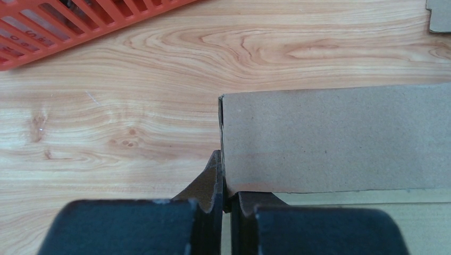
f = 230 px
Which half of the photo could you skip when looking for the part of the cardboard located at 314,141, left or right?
Left
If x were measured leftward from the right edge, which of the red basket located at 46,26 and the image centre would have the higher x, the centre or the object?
The object
